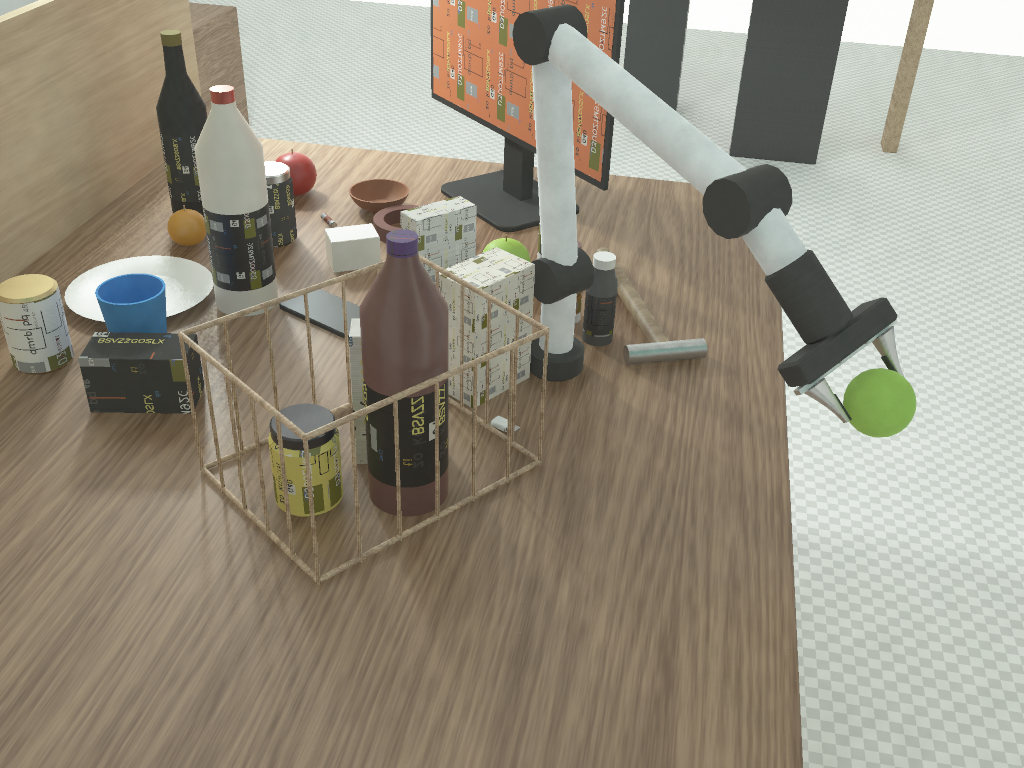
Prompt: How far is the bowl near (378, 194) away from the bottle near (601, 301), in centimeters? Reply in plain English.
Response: Best guess: 60 cm.

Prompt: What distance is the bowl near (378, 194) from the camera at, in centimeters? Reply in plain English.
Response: 182 cm.

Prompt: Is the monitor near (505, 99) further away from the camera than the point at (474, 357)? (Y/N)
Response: Y

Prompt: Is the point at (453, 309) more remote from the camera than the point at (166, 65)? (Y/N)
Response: N

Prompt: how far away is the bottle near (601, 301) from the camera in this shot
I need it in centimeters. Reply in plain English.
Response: 140 cm.

